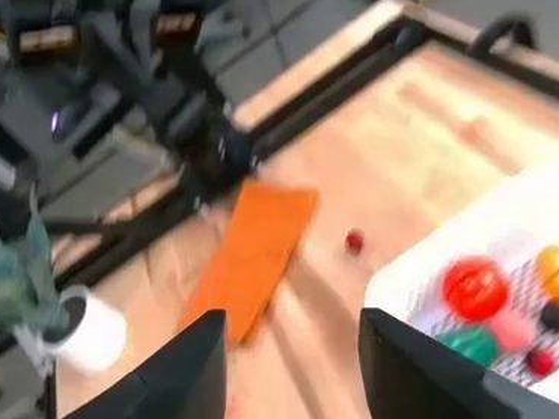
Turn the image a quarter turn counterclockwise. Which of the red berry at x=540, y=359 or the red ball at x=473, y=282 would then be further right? the red berry
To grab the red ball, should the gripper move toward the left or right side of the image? right
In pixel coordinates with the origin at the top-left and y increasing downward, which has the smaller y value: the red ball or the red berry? the red ball
